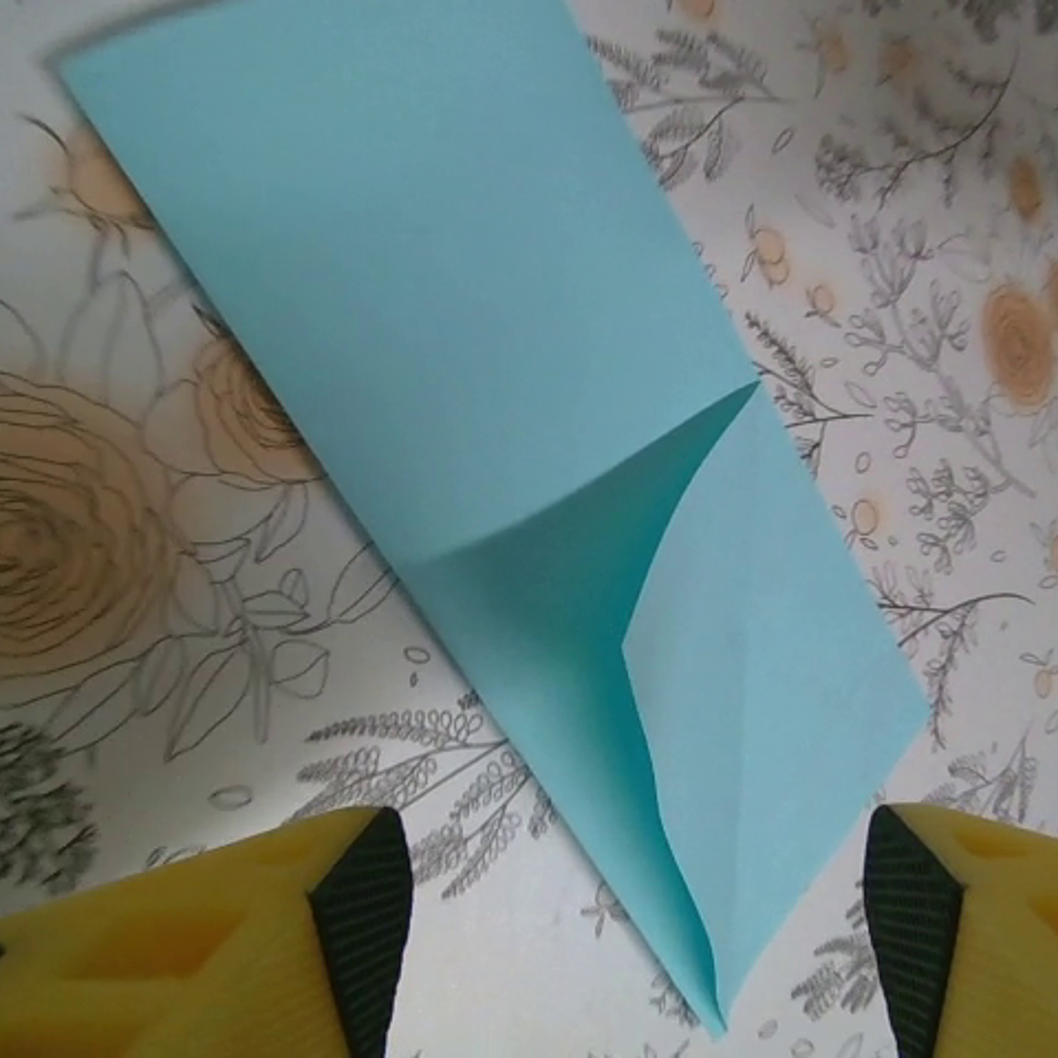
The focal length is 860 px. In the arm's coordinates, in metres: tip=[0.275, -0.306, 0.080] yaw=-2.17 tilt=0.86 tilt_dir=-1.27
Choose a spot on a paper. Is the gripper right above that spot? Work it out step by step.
Paper: at (483, 331)
Going straight down, the gripper lands at: (424, 796)
Offset right in the image ≈ 0.007 m
Offset up in the image ≈ 0.081 m
Image right, in the arm's axes = (cos(yaw), sin(yaw)) = (cos(-2.17), sin(-2.17)) = (-0.564, -0.826)
Image up, in the arm's axes = (-sin(yaw), cos(yaw)) = (0.826, -0.564)
Move = offset right · image right + offset up · image up = 0.007 · (-0.564, -0.826) + 0.081 · (0.826, -0.564) = (0.063, -0.051) m
Target = tip + move = (0.275, -0.306) + (0.063, -0.051) = (0.338, -0.357) m
Distance to move = √(0.063² + (-0.051)²) = 0.081 m
Lined up (within 0.02 m)? 0.081 ≥ 0.02, so no
